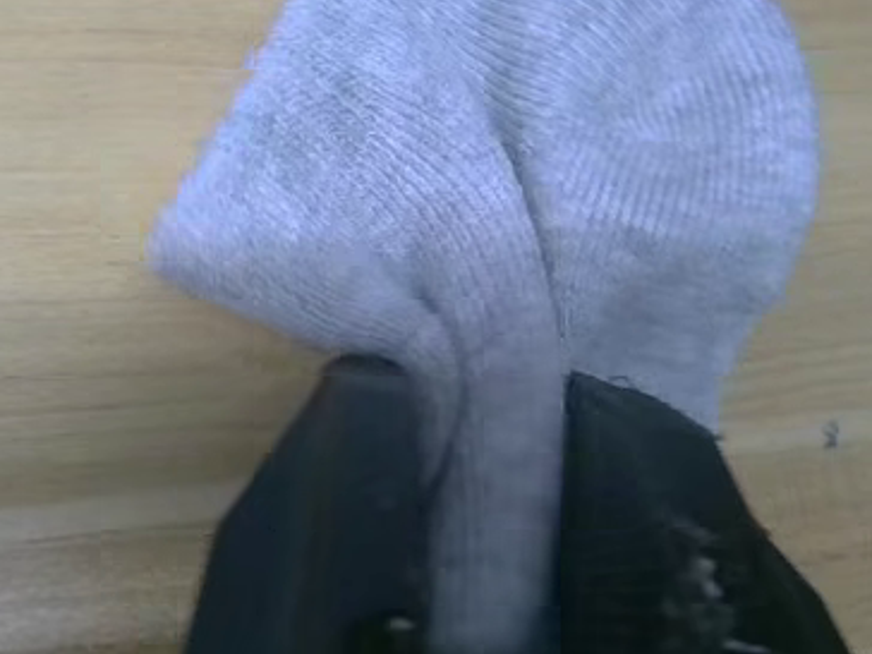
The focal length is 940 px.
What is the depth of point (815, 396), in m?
0.133
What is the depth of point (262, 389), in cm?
11.3
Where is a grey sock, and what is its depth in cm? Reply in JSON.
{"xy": [513, 195], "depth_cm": 9.6}
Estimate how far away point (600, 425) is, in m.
0.080
